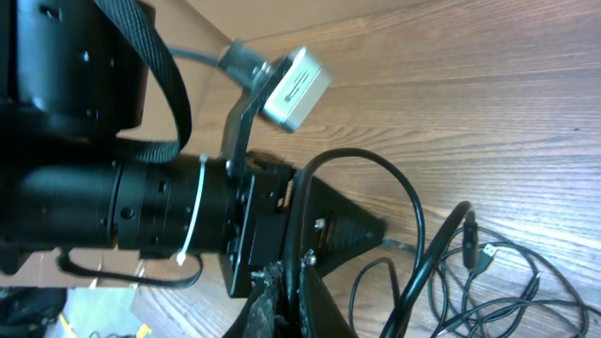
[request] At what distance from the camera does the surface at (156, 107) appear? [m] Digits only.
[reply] 0.83
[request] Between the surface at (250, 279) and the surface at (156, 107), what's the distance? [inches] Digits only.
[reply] 32
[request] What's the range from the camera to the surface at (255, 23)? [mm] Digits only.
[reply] 784
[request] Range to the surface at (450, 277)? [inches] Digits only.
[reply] 16
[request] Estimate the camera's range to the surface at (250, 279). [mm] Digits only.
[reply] 148
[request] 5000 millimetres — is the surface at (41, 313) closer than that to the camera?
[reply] yes
